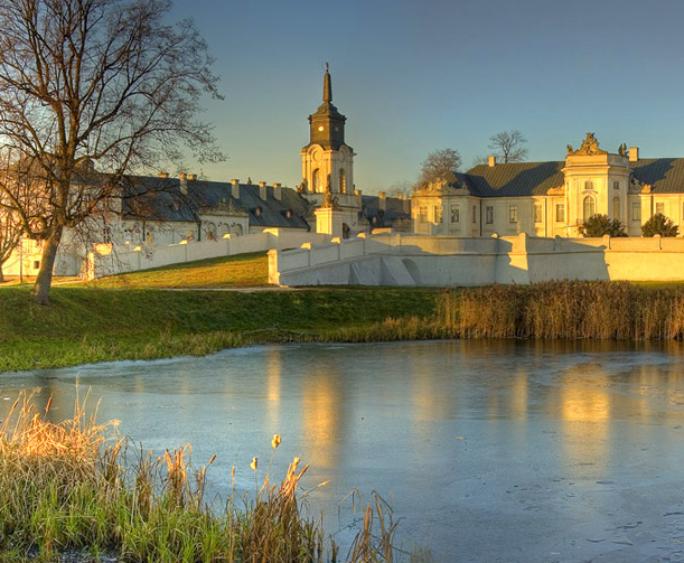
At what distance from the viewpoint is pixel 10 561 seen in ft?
23.9

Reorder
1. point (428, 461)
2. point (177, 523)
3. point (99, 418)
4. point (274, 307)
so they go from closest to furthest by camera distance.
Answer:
1. point (177, 523)
2. point (428, 461)
3. point (99, 418)
4. point (274, 307)

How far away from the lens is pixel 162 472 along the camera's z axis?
10.2 meters

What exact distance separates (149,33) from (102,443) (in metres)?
16.8

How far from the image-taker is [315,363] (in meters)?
22.1

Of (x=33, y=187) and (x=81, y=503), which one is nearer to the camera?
(x=81, y=503)

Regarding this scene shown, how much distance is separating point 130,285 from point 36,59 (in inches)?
480

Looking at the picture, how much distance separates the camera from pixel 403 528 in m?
8.38

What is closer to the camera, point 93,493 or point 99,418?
point 93,493

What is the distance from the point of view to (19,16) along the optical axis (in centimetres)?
2523

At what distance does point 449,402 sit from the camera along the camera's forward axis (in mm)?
16083

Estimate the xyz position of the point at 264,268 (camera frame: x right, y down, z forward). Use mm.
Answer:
(-3083, -531, 40641)

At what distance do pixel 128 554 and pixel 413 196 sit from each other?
72939 millimetres

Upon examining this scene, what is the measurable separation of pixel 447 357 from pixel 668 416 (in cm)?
888

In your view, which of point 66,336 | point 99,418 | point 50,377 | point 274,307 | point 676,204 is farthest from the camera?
point 676,204

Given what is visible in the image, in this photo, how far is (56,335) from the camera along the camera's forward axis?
2472 centimetres

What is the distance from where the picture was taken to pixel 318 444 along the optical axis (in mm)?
12292

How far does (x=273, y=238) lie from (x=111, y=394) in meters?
34.9

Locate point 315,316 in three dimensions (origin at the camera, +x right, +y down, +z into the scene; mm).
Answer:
(-843, 1094, 31850)

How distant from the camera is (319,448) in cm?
1207

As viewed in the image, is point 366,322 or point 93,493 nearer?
point 93,493

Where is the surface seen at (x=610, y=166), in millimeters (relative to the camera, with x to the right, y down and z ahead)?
(18667, -8014, 69975)

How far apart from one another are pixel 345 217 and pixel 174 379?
4454 centimetres
